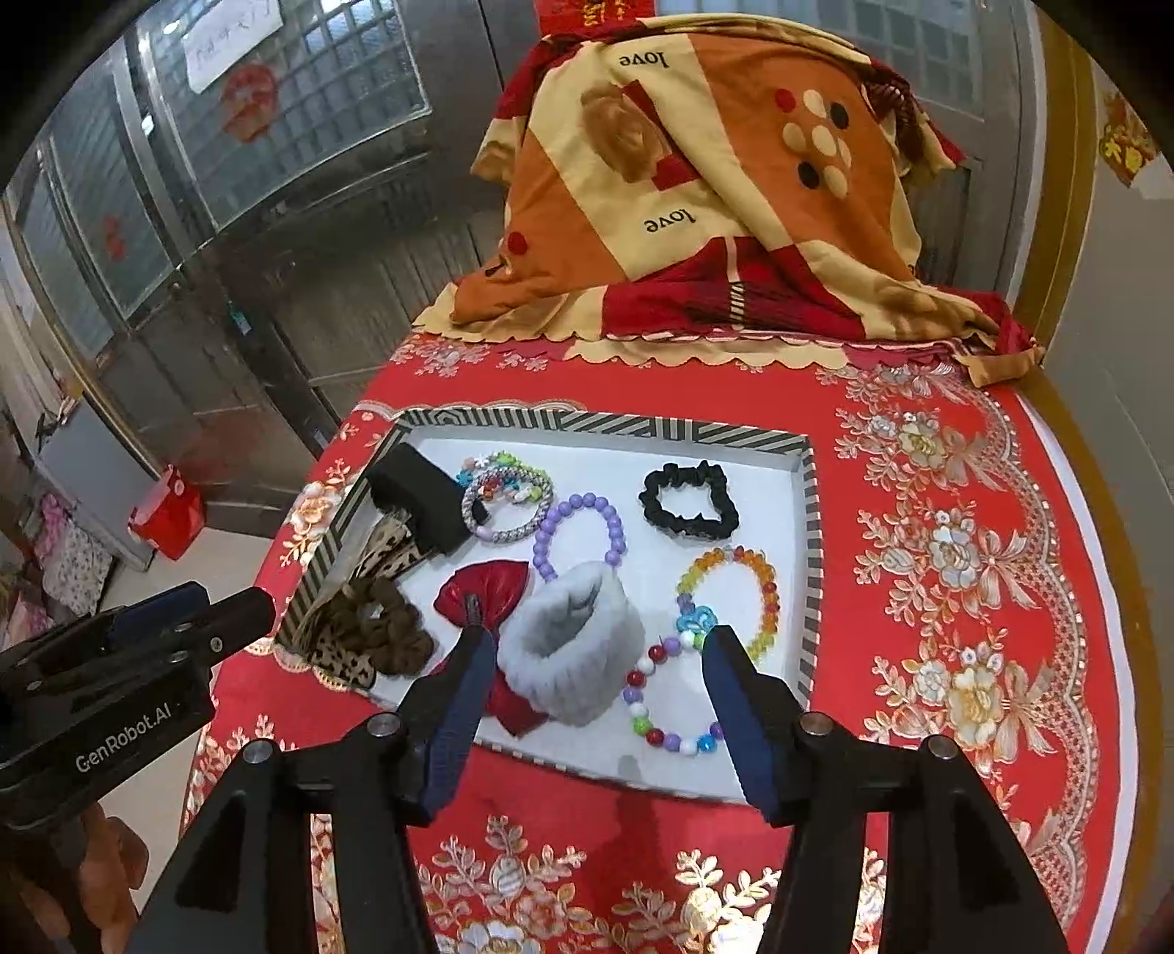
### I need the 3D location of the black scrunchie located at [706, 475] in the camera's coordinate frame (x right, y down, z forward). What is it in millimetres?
(79, -31, 304)

